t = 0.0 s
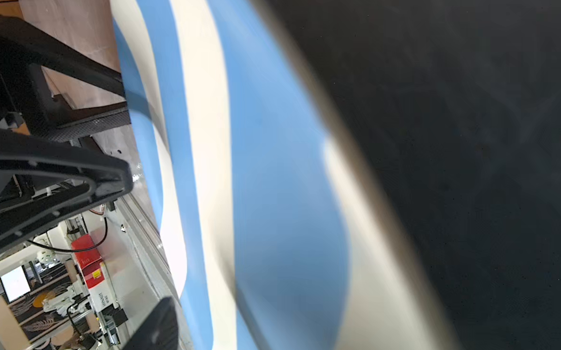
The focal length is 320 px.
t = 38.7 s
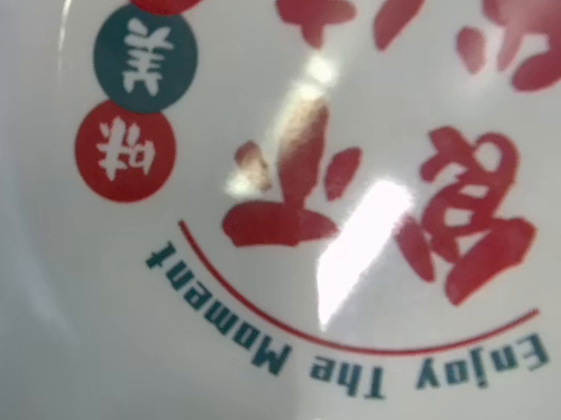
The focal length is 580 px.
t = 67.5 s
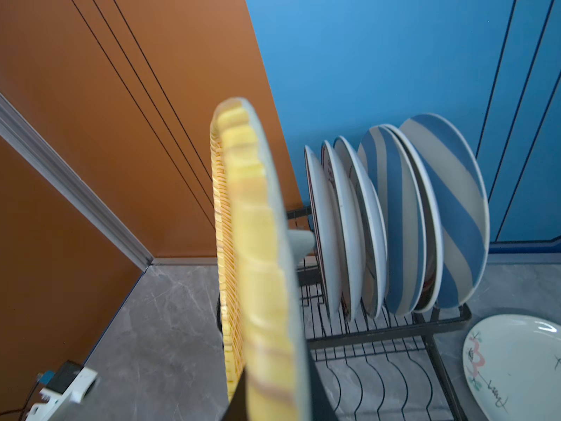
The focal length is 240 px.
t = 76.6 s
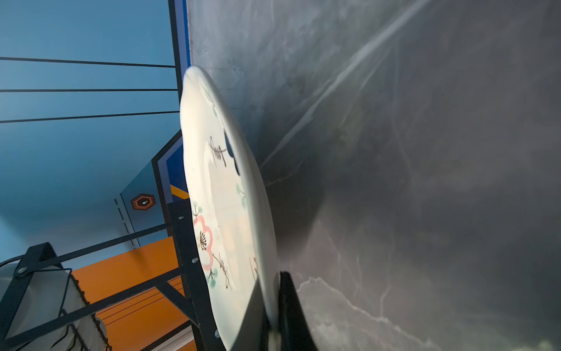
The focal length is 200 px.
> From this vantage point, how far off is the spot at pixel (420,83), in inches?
2.6
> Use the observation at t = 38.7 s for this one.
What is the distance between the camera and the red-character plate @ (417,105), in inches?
4.4
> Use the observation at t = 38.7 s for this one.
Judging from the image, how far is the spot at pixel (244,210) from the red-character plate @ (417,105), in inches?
1.4
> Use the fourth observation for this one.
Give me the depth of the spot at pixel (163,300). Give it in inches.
26.4
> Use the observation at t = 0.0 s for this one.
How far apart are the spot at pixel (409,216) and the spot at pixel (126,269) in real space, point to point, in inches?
19.3
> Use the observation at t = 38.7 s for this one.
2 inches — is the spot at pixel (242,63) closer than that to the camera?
nope
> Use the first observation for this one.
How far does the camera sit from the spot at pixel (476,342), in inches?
3.1
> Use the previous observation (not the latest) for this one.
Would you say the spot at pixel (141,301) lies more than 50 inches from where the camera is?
nope
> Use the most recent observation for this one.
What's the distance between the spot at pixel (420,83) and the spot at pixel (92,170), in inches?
18.3
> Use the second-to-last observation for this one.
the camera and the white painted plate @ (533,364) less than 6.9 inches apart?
nope
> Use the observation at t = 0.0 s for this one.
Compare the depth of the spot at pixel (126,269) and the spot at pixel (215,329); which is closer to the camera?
spot at pixel (215,329)
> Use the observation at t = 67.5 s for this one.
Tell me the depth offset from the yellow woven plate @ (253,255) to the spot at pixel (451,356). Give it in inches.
13.8
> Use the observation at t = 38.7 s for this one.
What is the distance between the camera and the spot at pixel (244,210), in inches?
4.4
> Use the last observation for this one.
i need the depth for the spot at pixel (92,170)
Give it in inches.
13.6
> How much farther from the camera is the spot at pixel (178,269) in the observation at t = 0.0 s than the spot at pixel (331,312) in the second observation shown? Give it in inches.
1.9
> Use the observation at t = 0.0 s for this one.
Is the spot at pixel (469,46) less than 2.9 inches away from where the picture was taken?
yep
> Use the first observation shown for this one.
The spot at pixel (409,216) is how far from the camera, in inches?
3.1
